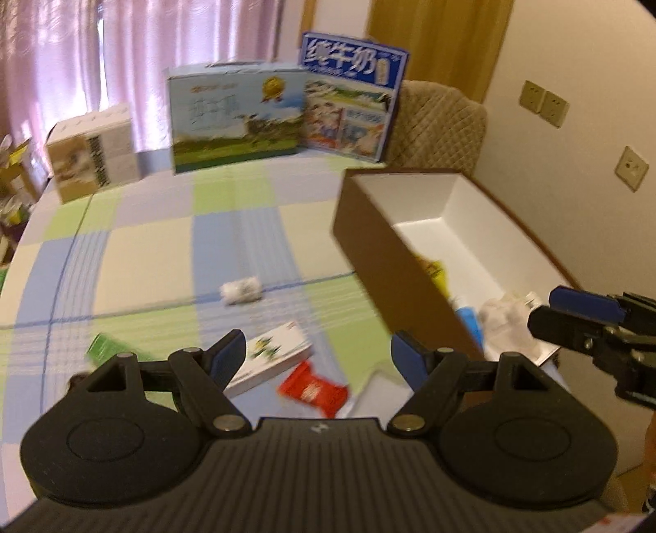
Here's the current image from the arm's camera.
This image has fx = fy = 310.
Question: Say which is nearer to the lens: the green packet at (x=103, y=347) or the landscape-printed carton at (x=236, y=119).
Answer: the green packet

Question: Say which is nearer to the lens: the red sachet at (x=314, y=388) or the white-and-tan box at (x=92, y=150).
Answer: the red sachet

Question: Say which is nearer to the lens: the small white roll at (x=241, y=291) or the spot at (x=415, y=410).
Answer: the spot at (x=415, y=410)

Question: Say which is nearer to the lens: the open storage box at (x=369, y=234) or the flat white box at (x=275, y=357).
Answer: the flat white box

